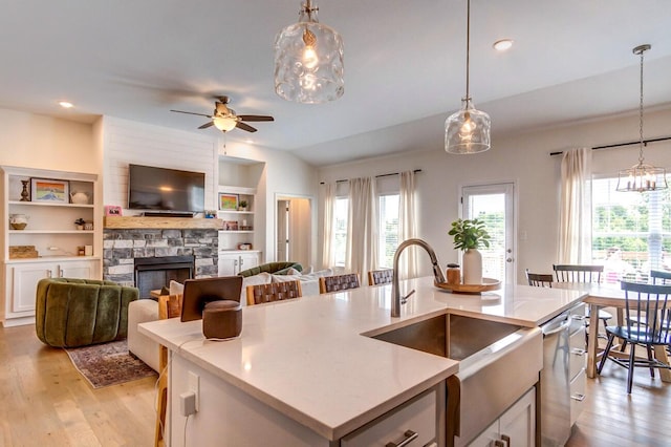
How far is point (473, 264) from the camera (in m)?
2.439
